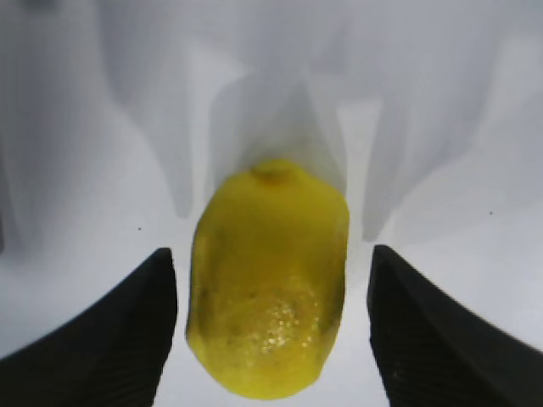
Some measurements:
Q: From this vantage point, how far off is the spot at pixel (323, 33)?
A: Around 4.5 in.
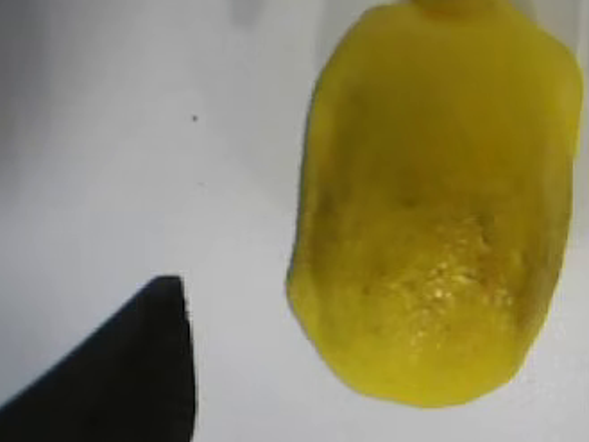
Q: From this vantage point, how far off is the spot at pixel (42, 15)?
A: Around 6.8 in.
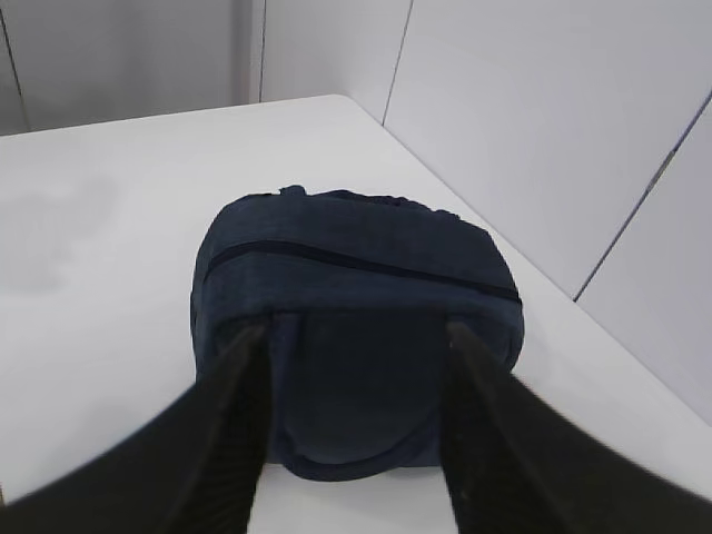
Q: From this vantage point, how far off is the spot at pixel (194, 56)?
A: Around 47.8 in.
